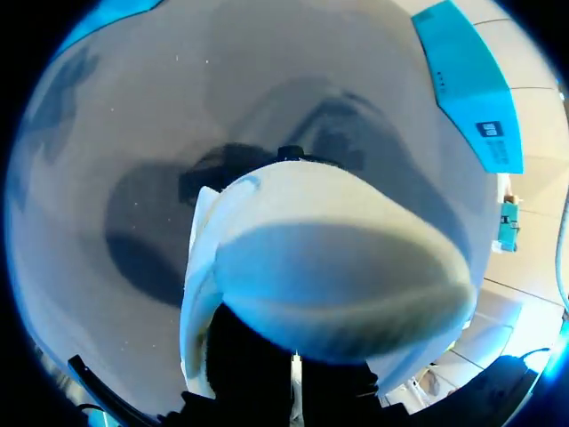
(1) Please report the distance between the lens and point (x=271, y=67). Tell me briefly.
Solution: Point (x=271, y=67) appears at a camera distance of 110 millimeters.
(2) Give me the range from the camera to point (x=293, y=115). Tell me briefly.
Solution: The z-distance from the camera to point (x=293, y=115) is 122 millimeters.
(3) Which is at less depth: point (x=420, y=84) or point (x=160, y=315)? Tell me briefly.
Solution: The nearer to the camera, of point (x=420, y=84) and point (x=160, y=315), is point (x=160, y=315).
